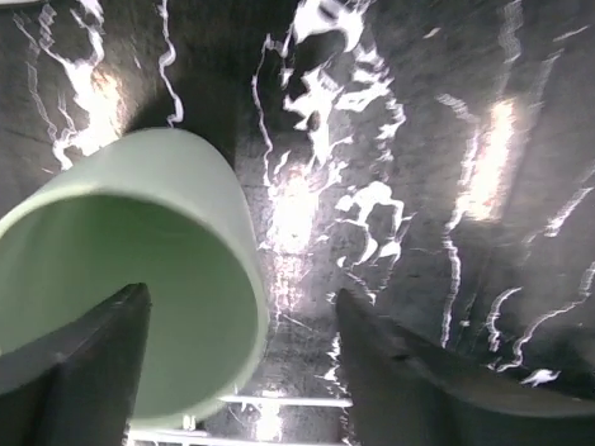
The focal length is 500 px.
Operator: Taking x to grow rightward, would the offset dx = x_object - x_centre for the pale green cup be negative or positive?
a. positive
b. negative
Robot: b
Operator: To keep clear of the pale green cup, should the operator jog the gripper to the right or left, as seen in the camera image?
a. left
b. right
Robot: b
